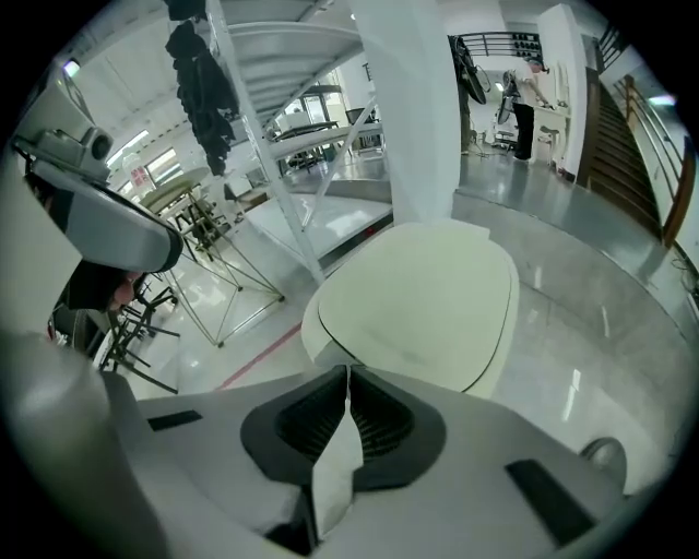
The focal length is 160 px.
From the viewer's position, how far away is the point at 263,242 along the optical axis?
1.439 metres

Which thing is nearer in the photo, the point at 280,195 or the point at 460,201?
the point at 280,195

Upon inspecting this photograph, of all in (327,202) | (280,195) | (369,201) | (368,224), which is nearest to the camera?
(280,195)

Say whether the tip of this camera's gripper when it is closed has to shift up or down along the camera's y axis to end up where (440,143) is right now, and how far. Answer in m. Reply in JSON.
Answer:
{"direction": "up", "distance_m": 0.501}

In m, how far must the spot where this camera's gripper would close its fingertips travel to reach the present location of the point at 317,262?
0.558

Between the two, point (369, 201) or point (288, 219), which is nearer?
point (288, 219)

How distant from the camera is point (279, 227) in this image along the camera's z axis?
3.506ft

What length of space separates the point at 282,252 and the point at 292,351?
2.704ft

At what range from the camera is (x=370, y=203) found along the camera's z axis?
95.7 cm

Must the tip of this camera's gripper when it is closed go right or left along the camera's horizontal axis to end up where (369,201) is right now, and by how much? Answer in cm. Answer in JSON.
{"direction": "right", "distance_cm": 13.7}

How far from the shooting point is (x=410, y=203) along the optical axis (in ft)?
2.051

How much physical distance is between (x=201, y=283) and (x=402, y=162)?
178.1cm

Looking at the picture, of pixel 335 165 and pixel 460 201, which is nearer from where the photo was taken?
pixel 335 165

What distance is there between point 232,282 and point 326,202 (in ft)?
3.057

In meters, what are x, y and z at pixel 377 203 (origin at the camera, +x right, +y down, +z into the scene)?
(0.169, -0.477, 0.934)

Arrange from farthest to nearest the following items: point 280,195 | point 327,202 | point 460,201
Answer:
1. point 327,202
2. point 460,201
3. point 280,195

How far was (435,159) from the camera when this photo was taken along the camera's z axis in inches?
17.24

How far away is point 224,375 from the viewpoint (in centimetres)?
57.2

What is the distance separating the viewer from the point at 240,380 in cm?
54.8

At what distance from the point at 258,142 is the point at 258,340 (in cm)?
75.0

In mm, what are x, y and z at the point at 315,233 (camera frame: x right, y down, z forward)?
(-180, -255, 826)

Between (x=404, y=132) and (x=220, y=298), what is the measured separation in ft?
4.508

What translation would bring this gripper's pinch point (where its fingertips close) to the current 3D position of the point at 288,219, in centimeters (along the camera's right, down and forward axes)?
(-18.9, -25.3, 38.6)

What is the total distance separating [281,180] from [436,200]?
1.772 feet

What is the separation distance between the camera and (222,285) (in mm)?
1078

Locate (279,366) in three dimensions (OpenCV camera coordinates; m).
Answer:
(-0.276, 0.331, 0.571)

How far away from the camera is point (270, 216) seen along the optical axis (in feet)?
4.541
